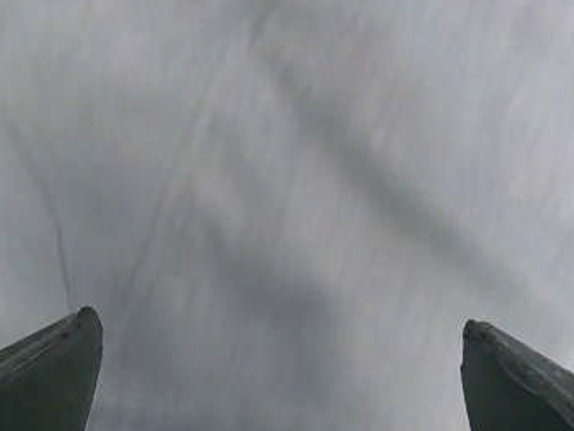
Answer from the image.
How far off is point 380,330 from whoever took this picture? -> Somewhere near 0.258 metres.
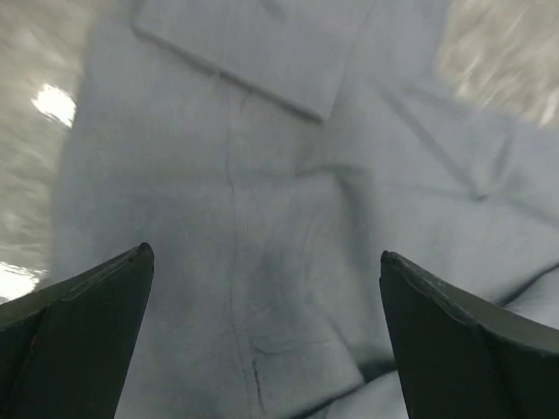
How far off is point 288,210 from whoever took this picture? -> Somewhere near 0.247 metres.
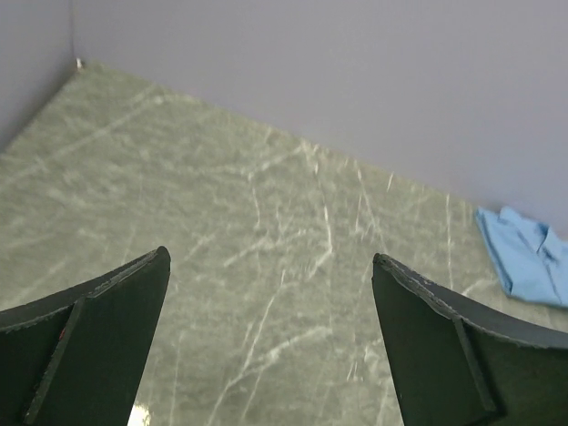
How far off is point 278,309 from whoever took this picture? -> Somewhere near 0.466 metres.
